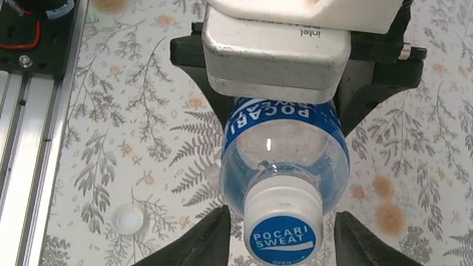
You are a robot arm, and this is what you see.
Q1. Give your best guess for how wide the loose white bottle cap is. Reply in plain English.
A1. Around 31 mm across.

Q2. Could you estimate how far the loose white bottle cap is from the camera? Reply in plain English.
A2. 393 mm or so.

